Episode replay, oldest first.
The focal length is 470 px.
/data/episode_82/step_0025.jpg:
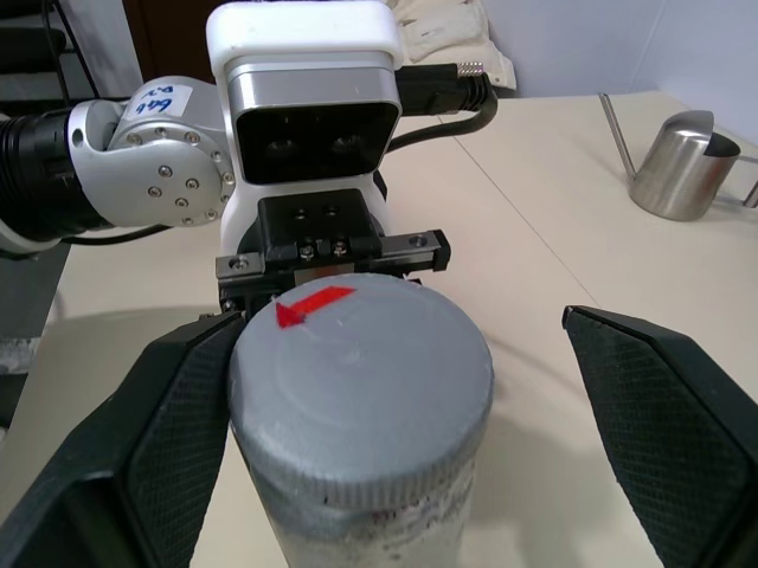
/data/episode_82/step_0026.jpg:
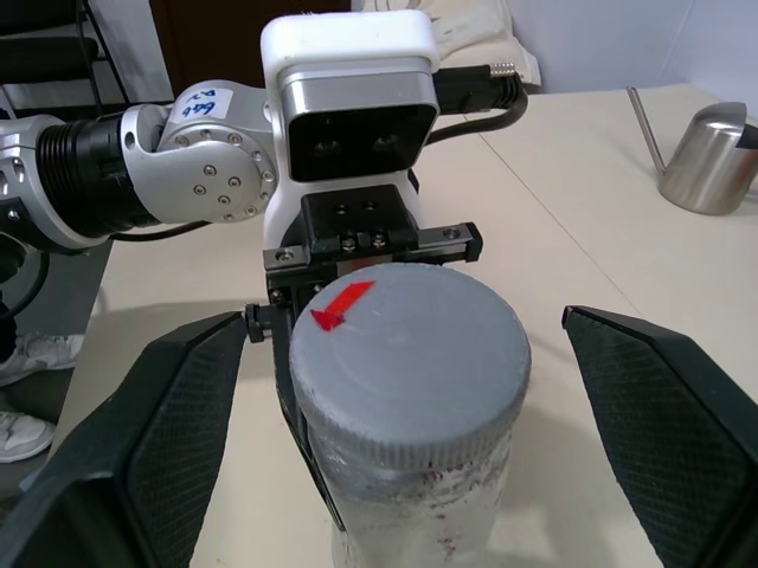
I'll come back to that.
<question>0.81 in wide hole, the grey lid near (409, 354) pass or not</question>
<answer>no</answer>
